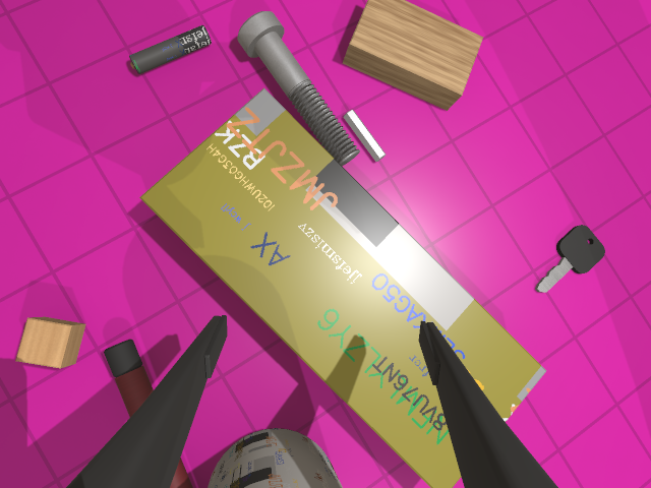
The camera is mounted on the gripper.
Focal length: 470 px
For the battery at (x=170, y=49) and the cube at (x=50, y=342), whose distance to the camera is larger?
the battery

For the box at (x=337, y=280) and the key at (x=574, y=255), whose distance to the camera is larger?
the key

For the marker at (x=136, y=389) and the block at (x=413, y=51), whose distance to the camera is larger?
the block

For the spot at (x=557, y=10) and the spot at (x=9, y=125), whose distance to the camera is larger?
the spot at (x=557, y=10)

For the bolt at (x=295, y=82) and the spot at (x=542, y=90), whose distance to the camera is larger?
the spot at (x=542, y=90)

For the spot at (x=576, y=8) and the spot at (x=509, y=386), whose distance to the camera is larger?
the spot at (x=576, y=8)

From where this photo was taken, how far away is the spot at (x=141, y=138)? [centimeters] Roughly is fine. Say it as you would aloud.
twenty-six centimetres

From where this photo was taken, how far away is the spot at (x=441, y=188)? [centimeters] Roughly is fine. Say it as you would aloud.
twenty-eight centimetres

